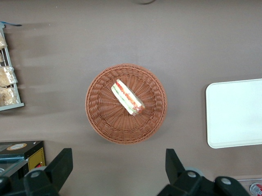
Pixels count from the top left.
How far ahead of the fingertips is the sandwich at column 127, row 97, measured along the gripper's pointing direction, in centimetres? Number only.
36.2
